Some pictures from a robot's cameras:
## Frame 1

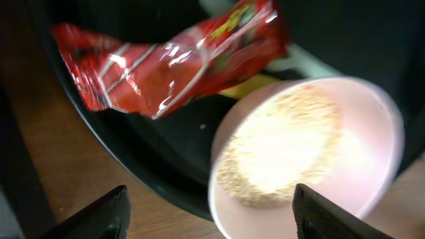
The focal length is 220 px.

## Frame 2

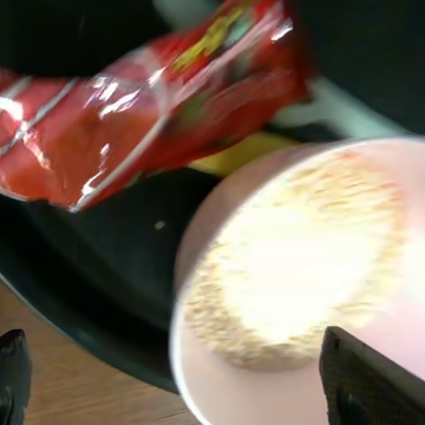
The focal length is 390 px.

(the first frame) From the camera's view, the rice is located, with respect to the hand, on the right.
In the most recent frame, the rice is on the right.
